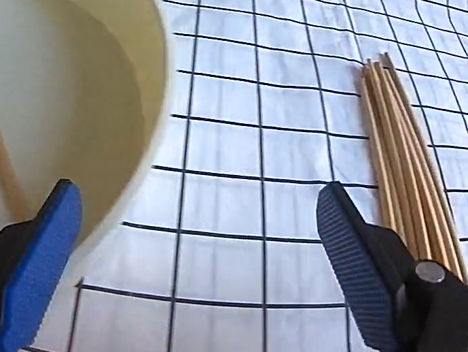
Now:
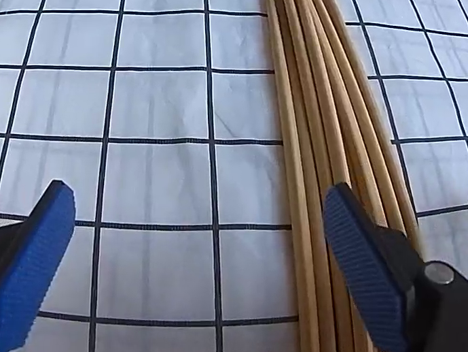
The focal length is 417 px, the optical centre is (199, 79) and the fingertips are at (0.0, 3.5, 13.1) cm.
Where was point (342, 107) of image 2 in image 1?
[415, 165]
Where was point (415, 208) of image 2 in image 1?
[458, 236]
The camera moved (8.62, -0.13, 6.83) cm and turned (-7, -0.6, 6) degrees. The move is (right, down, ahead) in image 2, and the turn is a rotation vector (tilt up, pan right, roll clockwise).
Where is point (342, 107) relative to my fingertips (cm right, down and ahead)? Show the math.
Same point in image 1: (415, 165)
Lens distortion: too large to triangulate
Depth ≈ 18.6 cm
Right of the camera ≈ 6.6 cm
Down from the camera ≈ 1.3 cm
Offset = (right, down, depth) - fingertips = (6.6, 1.3, 18.6) - (0.0, 3.5, 13.1) = (6.6, -2.2, 5.5) cm
If I closed now, would that point be between the fingertips? no
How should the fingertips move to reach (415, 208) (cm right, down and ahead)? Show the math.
Same point in image 1: (458, 236)
Lens distortion: too large to triangulate
Depth ≈ 16.7 cm
Right of the camera ≈ 10.0 cm
Down from the camera ≈ 5.9 cm
Offset = (right, down, depth) - fingertips = (10.0, 5.9, 16.7) - (0.0, 3.5, 13.1) = (10.0, 2.4, 3.6) cm
If I closed now, would that point be between the fingertips? no
